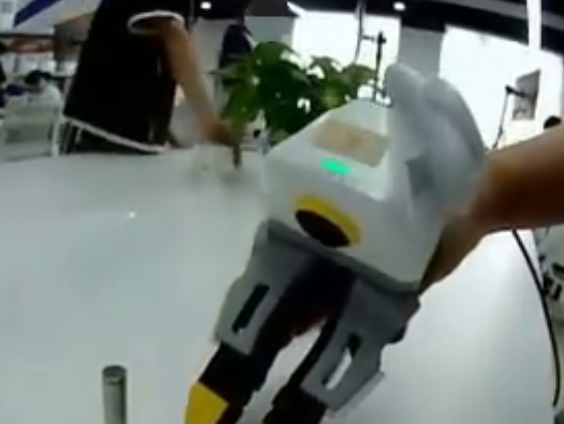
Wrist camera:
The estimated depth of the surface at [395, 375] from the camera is 0.31 metres.
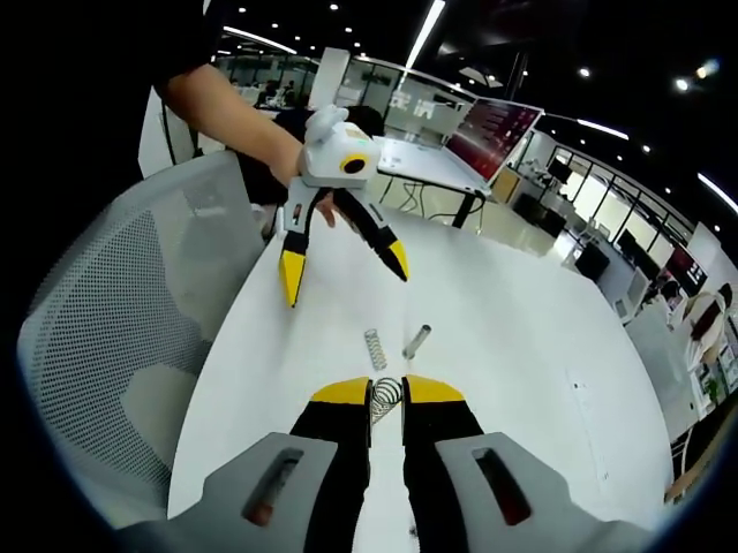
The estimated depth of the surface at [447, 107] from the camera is 4.47 metres.
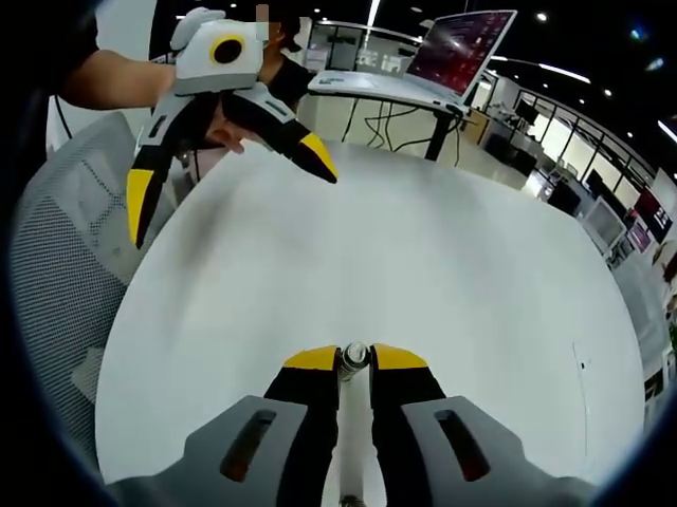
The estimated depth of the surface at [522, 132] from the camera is 3.21 metres.
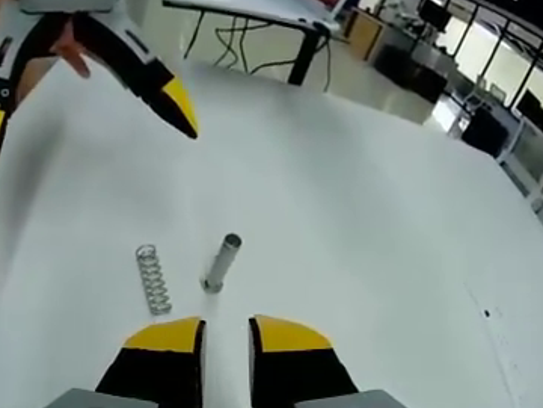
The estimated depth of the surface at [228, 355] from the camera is 0.20 metres.
